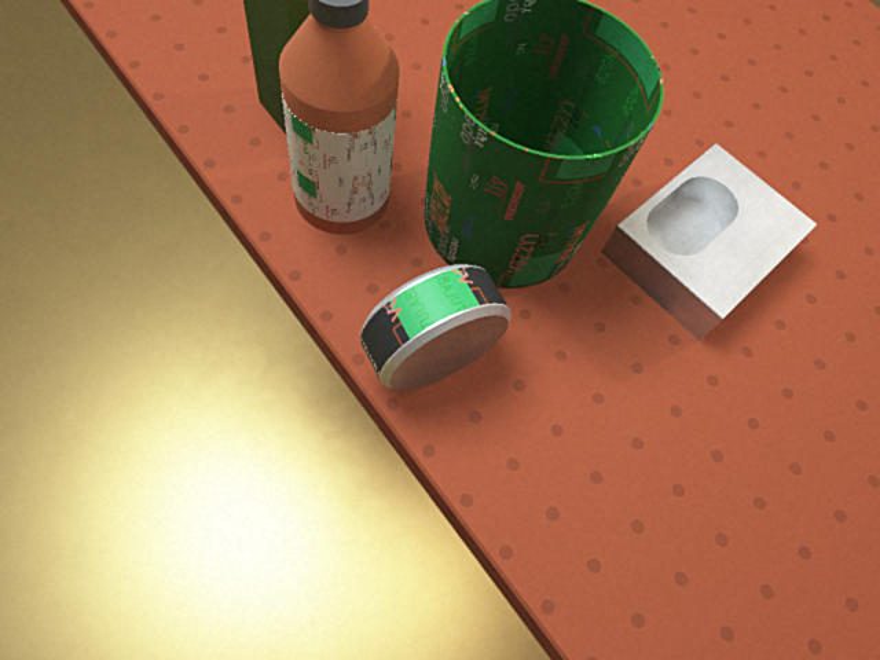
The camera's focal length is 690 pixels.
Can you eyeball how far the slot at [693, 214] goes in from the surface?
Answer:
26 mm
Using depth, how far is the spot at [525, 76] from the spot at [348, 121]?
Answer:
139 mm
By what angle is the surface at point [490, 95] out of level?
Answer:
88 deg
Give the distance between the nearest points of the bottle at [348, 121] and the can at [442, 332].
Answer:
86 mm
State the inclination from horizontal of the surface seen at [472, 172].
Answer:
89 deg
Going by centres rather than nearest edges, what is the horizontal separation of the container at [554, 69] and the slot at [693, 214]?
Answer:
126 mm
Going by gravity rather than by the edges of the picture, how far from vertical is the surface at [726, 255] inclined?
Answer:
90 deg
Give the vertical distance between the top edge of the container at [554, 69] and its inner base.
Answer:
132 mm
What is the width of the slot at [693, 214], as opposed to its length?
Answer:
44 mm
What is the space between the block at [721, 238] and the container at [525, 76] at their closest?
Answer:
16 mm
